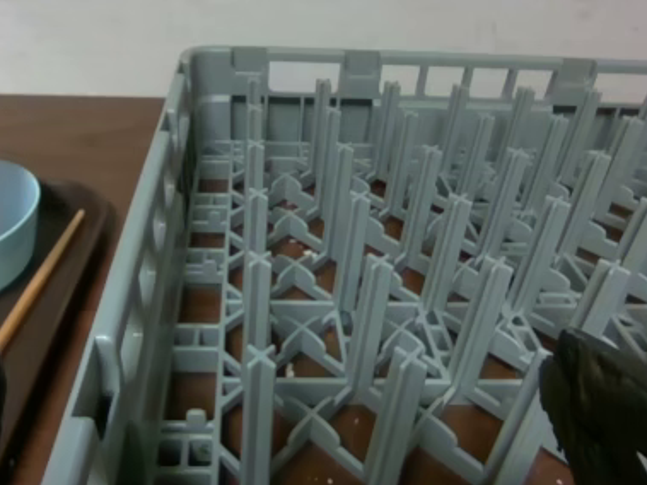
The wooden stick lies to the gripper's left.
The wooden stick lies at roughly 32.2 cm from the camera.
